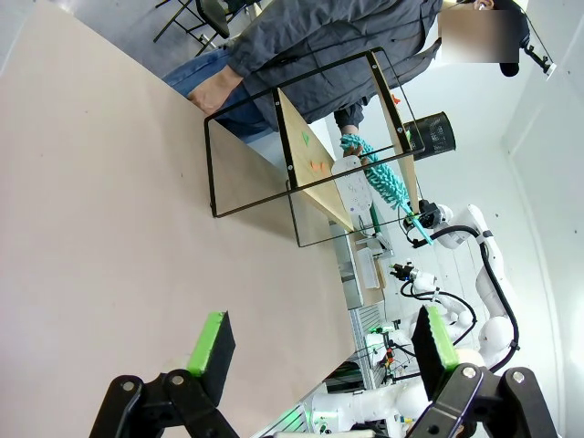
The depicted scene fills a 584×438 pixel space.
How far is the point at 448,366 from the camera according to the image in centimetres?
9.8

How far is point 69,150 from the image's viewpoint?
0.31 m

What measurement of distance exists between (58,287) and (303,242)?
2.485 feet

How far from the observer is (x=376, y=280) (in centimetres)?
232.9

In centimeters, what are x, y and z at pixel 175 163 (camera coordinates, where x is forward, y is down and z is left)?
(49.5, -9.5, 18.4)

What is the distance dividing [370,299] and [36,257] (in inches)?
81.90

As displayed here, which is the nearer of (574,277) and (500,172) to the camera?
(574,277)

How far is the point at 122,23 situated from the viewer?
151.1cm

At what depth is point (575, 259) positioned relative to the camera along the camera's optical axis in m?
2.27

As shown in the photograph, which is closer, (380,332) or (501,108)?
(380,332)

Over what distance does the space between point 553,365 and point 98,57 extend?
4.30 m

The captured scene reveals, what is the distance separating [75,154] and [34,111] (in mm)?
73

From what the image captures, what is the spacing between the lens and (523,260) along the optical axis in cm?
298.8

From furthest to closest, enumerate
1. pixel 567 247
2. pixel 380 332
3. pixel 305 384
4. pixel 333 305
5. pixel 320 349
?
pixel 567 247
pixel 380 332
pixel 333 305
pixel 320 349
pixel 305 384

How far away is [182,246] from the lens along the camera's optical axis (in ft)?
1.51

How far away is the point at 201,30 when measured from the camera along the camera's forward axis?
2399 mm

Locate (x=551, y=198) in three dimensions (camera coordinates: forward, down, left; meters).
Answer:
(2.487, -0.246, -2.505)
